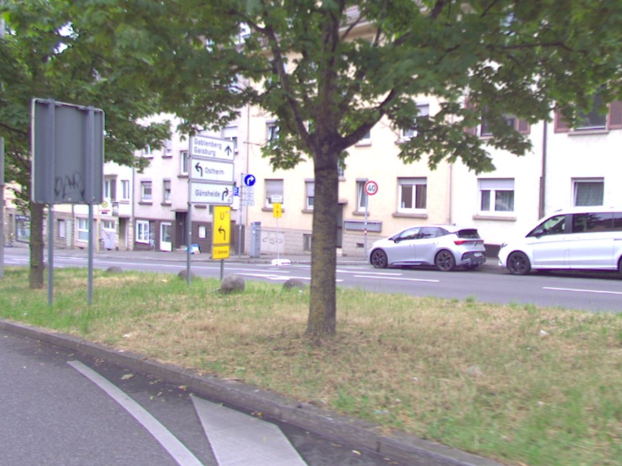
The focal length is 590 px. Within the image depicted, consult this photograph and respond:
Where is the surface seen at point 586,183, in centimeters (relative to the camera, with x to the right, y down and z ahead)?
(923, -160, 1895)

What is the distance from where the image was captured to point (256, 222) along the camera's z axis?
28.0 meters

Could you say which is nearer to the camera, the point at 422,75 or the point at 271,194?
the point at 422,75

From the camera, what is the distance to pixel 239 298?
11031mm

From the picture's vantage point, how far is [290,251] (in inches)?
1165

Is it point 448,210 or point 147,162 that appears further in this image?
point 448,210

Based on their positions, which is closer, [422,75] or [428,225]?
[422,75]

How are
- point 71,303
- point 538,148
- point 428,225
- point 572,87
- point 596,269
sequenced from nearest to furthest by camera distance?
point 572,87 < point 538,148 < point 71,303 < point 596,269 < point 428,225

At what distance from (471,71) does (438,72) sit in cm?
30

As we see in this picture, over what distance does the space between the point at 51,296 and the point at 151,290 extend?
1.84 m

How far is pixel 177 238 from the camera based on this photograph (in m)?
37.4

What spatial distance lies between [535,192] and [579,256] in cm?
493

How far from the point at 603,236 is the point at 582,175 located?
4.38 m

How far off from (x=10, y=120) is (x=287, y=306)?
7354 mm

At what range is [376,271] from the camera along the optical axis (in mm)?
19698

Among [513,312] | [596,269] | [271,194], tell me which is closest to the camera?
[513,312]

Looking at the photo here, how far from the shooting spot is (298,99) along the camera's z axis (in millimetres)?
6924

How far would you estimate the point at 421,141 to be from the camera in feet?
26.2

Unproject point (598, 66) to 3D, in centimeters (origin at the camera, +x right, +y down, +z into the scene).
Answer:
(313, -176, 613)

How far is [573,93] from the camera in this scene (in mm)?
6966

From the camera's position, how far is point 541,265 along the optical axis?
53.5ft

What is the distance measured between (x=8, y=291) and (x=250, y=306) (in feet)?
19.5

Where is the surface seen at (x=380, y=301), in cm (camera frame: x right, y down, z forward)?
(120, 114, 1004)
